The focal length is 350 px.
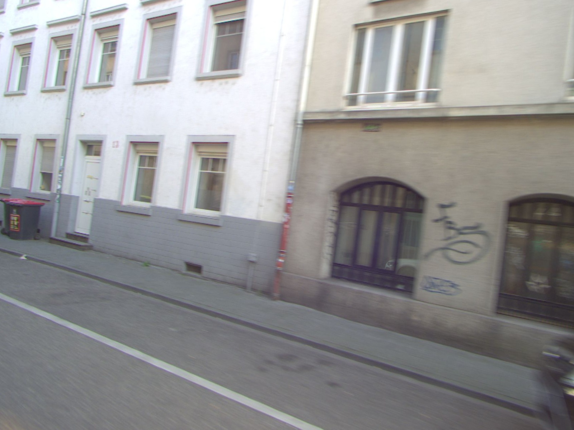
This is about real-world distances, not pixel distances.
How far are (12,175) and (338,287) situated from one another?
1205 centimetres

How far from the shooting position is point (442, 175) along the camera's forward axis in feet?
18.1

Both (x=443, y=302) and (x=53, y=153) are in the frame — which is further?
(x=53, y=153)

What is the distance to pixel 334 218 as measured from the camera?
22.0 ft

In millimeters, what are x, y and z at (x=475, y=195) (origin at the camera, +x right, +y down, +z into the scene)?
(2880, -293, 5237)

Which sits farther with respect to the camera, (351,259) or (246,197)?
(246,197)

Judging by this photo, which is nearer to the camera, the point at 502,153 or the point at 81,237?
the point at 502,153

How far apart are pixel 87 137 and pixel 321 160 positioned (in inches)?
288

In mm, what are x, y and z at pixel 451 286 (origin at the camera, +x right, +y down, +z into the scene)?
(2531, 1062, 5275)

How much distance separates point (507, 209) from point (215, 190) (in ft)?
30.6

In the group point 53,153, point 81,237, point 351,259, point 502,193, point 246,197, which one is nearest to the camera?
point 502,193

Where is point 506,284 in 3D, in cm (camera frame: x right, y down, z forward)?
(335, 102, 517)

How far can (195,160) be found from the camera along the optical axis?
8.59 metres

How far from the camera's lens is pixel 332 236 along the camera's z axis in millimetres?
6716

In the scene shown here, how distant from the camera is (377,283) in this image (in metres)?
6.31

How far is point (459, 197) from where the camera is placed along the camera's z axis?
5343 mm

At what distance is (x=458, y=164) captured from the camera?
5.41 m

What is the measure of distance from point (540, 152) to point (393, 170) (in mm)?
2126

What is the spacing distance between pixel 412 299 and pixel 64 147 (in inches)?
410

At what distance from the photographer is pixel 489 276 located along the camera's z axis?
5.04 m

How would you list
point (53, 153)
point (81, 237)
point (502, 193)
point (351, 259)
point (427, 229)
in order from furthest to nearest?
point (53, 153)
point (81, 237)
point (351, 259)
point (427, 229)
point (502, 193)

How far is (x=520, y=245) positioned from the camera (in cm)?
519

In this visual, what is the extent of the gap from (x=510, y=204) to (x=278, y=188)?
4089 millimetres
